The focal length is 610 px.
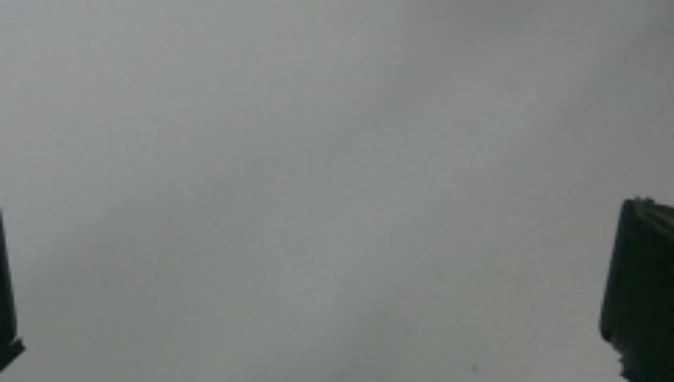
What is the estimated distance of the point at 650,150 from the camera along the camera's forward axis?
23.4 cm

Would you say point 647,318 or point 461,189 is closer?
point 647,318

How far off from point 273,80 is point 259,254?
82mm

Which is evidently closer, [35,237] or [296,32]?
[35,237]

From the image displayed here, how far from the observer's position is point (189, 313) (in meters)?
0.183

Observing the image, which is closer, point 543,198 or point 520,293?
point 520,293

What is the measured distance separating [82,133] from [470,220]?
0.476 feet

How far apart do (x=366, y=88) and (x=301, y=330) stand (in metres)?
0.106

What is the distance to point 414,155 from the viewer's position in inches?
8.91

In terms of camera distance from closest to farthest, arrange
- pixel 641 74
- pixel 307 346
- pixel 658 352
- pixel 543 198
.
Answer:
pixel 658 352, pixel 307 346, pixel 543 198, pixel 641 74

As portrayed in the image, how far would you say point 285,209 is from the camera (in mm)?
208

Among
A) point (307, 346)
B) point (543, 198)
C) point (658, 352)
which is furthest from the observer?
point (543, 198)

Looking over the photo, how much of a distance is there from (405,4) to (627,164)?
0.378 feet

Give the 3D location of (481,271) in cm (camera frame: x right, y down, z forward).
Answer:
(4.4, 2.5, 19.9)

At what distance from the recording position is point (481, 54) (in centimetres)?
26.1

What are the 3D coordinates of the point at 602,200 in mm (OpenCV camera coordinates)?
(89, 3, 219)

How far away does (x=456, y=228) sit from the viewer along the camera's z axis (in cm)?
20.8

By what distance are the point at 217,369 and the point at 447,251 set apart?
0.082 metres

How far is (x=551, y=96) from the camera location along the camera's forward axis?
0.248 metres

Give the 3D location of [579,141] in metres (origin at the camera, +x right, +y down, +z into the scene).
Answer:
(0.087, -0.018, 0.235)

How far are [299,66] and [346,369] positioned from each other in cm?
12.9

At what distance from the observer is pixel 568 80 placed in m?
0.254

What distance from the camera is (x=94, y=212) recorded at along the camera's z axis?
0.202m
